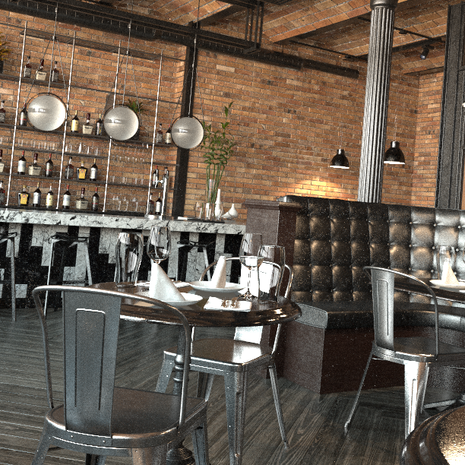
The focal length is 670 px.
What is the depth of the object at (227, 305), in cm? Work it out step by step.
Edge pixels: (205, 303), (251, 305)
Actual size: about 16.0 cm
Apparent size = sqrt((251 - 205)^2 + (305 - 303)^2) = 46 px
Depth = focal length * actual size / apparent size = 670 * 16.0 / 46 = 233.0 cm
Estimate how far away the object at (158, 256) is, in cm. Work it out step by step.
Edge pixels: (154, 225), (154, 288)
Actual size: about 24.0 cm
Apparent size = 288 - 225 = 63 px
Depth = focal length * actual size / apparent size = 670 * 24.0 / 63 = 255.2 cm
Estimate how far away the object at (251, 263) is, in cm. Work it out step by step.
Edge pixels: (250, 232), (250, 298)
Actual size: about 25.4 cm
Apparent size = 298 - 232 = 66 px
Depth = focal length * actual size / apparent size = 670 * 25.4 / 66 = 257.8 cm
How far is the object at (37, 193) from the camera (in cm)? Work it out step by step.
Edge pixels: (38, 182), (37, 207)
Actual size: about 29.8 cm
Apparent size = sqrt((38 - 37)^2 + (207 - 182)^2) = 25 px
Depth = focal length * actual size / apparent size = 670 * 29.8 / 25 = 798.6 cm
